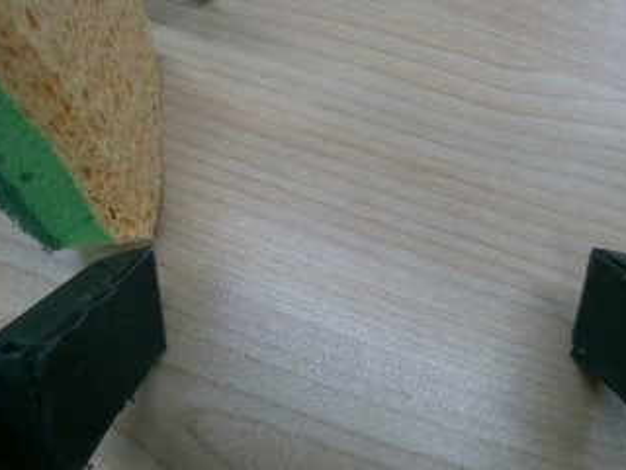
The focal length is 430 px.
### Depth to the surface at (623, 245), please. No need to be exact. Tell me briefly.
Depth: 10cm.

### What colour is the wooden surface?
The wooden surface is light beige.

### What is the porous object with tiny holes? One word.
Sponge

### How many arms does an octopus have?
An octopus has eight arms.

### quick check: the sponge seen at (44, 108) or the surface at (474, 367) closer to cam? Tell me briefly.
The sponge seen at (44, 108), it seems.

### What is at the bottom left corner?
It is a dark gripper finger.

